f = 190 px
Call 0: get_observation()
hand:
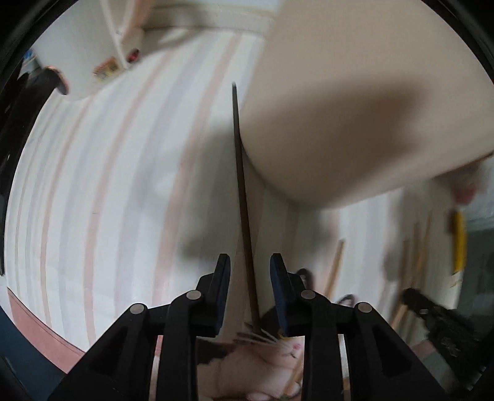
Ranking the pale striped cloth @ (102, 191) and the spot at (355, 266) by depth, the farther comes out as the spot at (355, 266).
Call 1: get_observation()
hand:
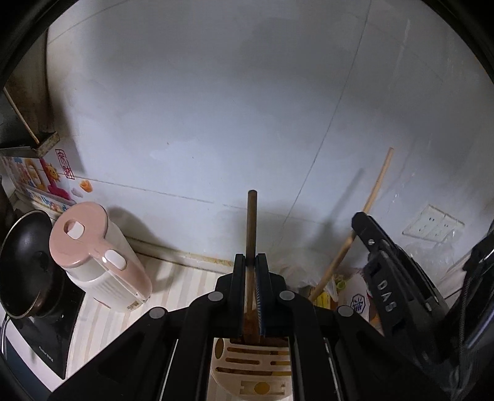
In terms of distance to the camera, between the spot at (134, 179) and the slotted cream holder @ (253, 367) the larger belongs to the spot at (134, 179).
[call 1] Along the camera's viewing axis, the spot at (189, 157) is 0.235 metres out.
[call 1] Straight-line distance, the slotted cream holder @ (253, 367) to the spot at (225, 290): 0.174 metres.
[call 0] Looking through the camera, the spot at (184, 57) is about 0.177 metres away.
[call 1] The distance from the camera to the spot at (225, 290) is 0.083 metres.
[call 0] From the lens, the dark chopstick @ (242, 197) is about 0.163 metres away.
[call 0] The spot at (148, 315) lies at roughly 0.066 metres from the camera.
